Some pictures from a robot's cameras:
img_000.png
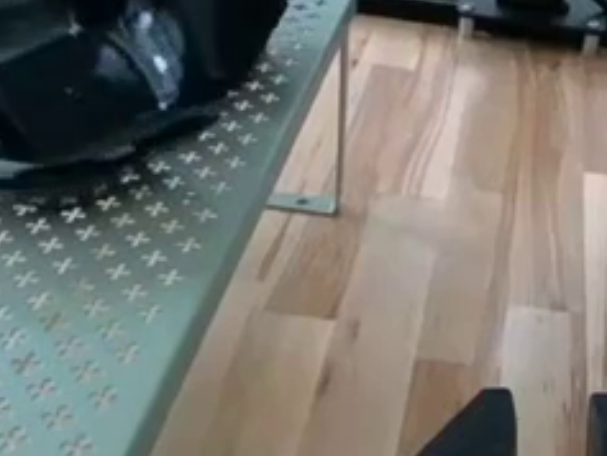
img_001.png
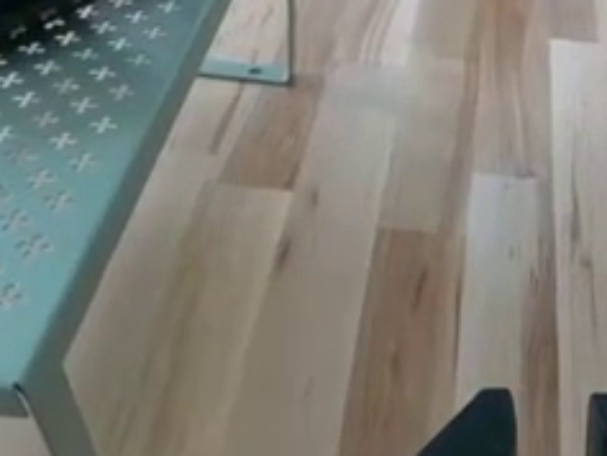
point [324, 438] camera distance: 32.6 cm
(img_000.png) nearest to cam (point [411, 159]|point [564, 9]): point [411, 159]
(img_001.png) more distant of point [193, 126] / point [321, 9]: point [321, 9]
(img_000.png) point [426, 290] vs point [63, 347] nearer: point [63, 347]
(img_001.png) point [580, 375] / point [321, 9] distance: 31.6 cm
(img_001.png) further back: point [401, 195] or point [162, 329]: point [401, 195]
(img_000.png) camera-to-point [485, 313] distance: 43.9 cm
